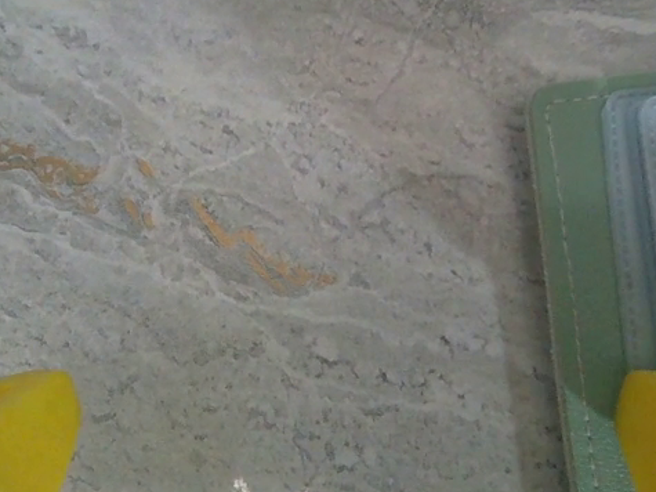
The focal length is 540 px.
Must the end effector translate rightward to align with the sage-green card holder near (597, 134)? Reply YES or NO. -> YES
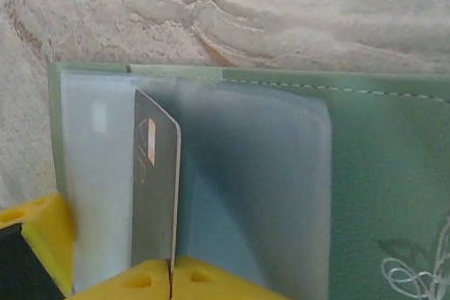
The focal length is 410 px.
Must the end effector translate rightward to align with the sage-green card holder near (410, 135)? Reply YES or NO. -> YES
